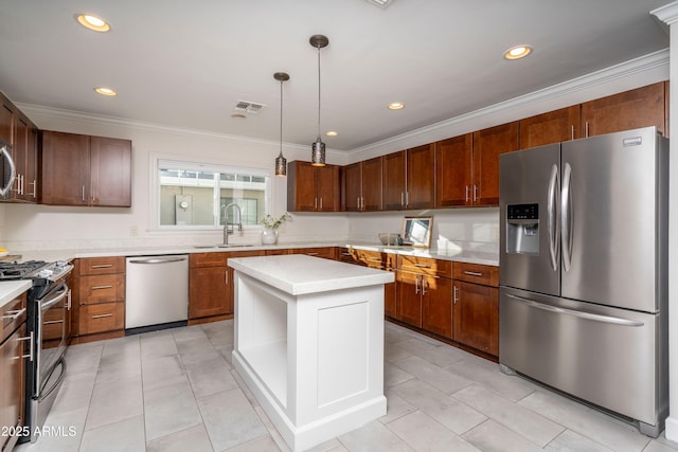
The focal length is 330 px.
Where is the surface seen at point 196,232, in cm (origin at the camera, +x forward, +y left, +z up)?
(454, 196, -9)

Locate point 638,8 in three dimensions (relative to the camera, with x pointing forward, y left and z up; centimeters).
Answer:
(191, -173, 126)

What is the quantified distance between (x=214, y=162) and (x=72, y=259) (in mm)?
2061

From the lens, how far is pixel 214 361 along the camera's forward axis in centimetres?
296

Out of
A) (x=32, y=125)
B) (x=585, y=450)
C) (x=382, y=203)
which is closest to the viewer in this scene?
(x=585, y=450)

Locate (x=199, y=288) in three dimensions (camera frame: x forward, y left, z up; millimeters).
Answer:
(3971, 1676, -752)

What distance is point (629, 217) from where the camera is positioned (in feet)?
6.54

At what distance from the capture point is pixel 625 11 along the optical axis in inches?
75.8

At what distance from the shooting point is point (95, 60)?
252cm

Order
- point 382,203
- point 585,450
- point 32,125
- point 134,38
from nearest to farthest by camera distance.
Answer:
point 585,450
point 134,38
point 32,125
point 382,203

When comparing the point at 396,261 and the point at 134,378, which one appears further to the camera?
the point at 396,261

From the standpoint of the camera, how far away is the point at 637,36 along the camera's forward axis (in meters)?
2.19

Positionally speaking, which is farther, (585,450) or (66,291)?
(66,291)

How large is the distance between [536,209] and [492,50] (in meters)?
1.21

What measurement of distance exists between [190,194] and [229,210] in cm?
57

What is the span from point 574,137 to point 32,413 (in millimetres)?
4038

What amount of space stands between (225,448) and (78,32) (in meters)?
2.73

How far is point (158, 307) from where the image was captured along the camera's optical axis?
371cm

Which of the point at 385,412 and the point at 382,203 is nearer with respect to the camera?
the point at 385,412

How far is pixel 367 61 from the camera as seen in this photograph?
2543 millimetres

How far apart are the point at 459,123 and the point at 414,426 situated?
10.7 feet

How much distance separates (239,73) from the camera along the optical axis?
2740 millimetres

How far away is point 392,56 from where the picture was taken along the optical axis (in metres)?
2.47
